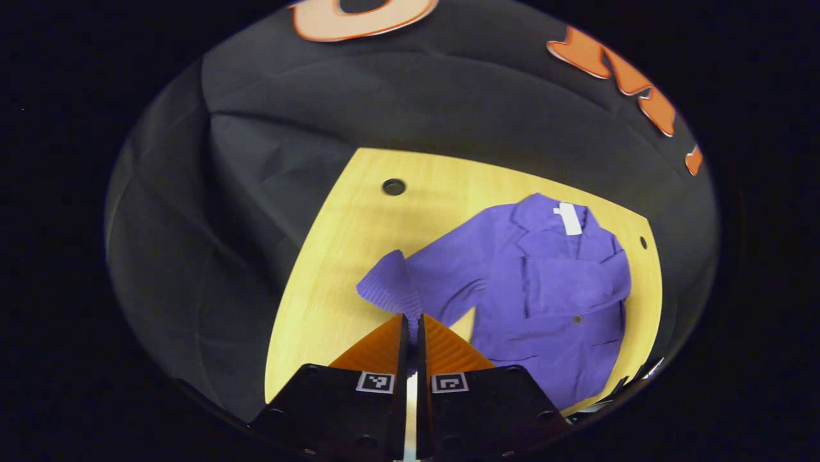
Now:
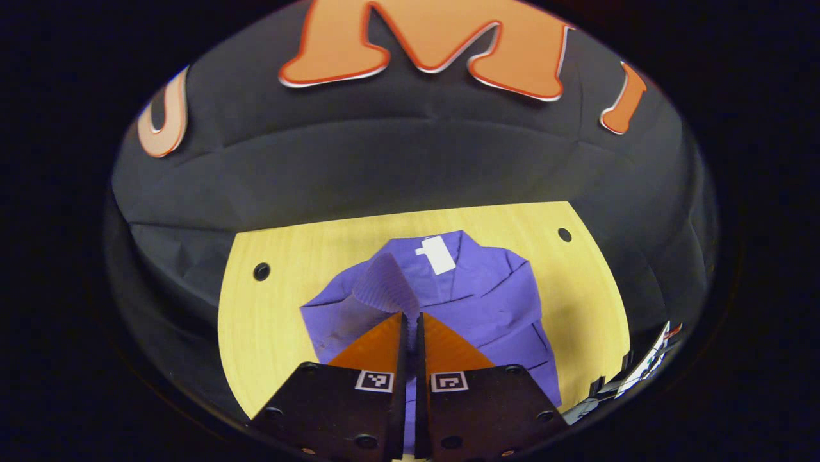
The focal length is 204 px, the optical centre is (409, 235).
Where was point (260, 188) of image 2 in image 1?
[442, 100]
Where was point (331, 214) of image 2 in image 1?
[486, 154]
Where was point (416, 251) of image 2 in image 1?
[554, 210]
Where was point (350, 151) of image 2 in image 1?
[548, 106]
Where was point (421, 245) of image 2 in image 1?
[558, 206]
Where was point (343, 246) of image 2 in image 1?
[491, 185]
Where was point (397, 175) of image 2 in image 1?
[565, 141]
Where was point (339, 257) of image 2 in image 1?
[490, 194]
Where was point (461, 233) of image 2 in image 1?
[586, 209]
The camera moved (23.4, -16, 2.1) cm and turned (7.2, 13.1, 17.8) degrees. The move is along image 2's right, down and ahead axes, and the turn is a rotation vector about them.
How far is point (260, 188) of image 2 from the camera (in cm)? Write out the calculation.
In image 1: (442, 100)
Lens distortion: too large to triangulate
Depth ≈ 37.0 cm
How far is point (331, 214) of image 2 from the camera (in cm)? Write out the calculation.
In image 1: (486, 154)
Lens distortion: too large to triangulate
Depth ≈ 54.1 cm
